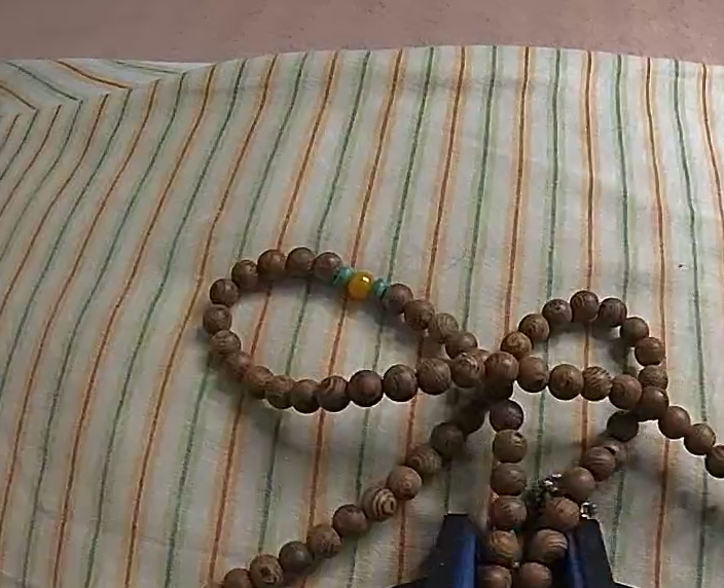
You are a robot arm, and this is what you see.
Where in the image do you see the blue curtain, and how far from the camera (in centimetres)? not in view
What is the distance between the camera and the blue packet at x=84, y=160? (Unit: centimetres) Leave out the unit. not in frame
Find the striped cloth and give the pixel. x=0, y=345
